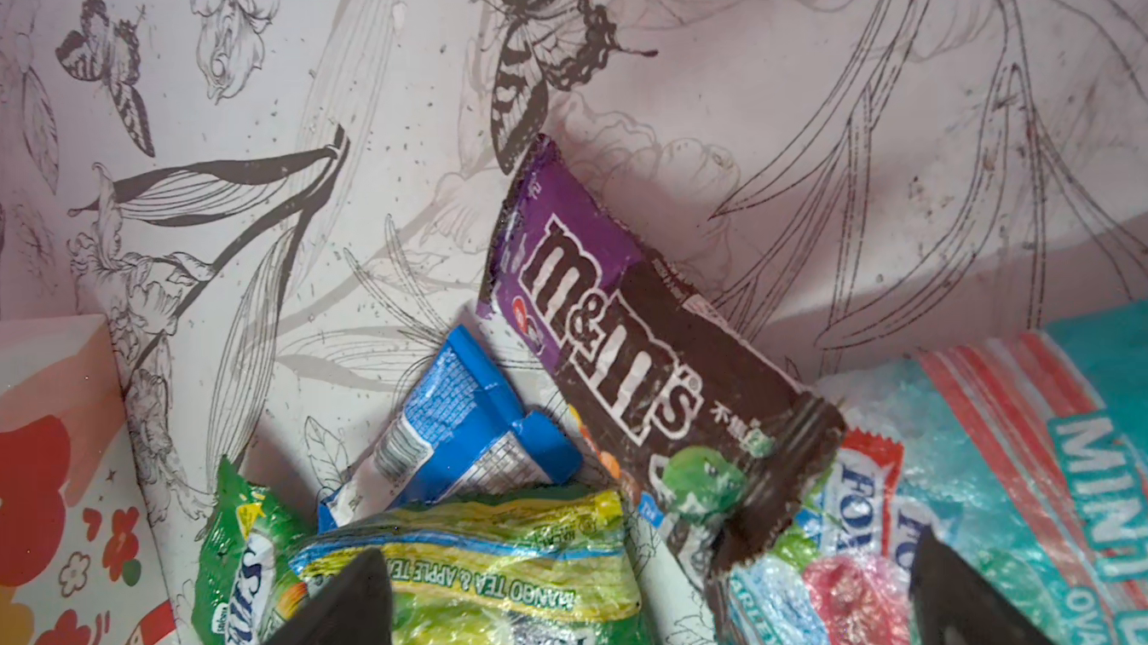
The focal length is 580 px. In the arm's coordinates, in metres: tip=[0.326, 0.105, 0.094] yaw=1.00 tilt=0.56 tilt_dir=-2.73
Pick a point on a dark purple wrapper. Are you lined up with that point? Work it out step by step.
Dark purple wrapper: pixel (626, 321)
Going straight down, the gripper lands at: (714, 480)
Error right in the picture ≈ -0.028 m
Error up in the picture ≈ 0.027 m
Picture right, in the arm's axes = (cos(yaw), sin(yaw)) = (cos(1.00), sin(1.00)) = (0.540, 0.841)
Picture up, in the arm's axes = (-sin(yaw), cos(yaw)) = (-0.841, 0.540)
Move = error right * picture right + error up * picture up = -0.028 * (0.540, 0.841) + 0.027 * (-0.841, 0.540) = (-0.038, -0.009) m
Target = tip + move = (0.326, 0.105) + (-0.038, -0.009) = (0.288, 0.096) m
Distance to move = sqrt((-0.038)^2 + (-0.009)^2) = 0.039 m
Lined up (within 0.02 m)? 0.039 >= 0.02, so no
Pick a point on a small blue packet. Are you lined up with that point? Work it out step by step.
Small blue packet: pixel (458, 429)
Going straight down, the gripper lands at: (714, 480)
Error right in the picture ≈ -0.109 m
Error up in the picture ≈ -0.028 m, after correcting for the viewing angle (in raw pixels, the point is above the landing spot)
Picture right, in the arm's axes = (cos(yaw), sin(yaw)) = (cos(1.00), sin(1.00)) = (0.540, 0.841)
Picture up, in the arm's axes = (-sin(yaw), cos(yaw)) = (-0.841, 0.540)
Move = error right * picture right + error up * picture up = -0.109 * (0.540, 0.841) + (-0.028) * (-0.841, 0.540) = (-0.035, -0.107) m
Target = tip + move = (0.326, 0.105) + (-0.035, -0.107) = (0.291, -0.002) m
Distance to move = sqrt((-0.035)^2 + (-0.107)^2) = 0.113 m
Lined up (within 0.02 m)? 0.113 >= 0.02, so no
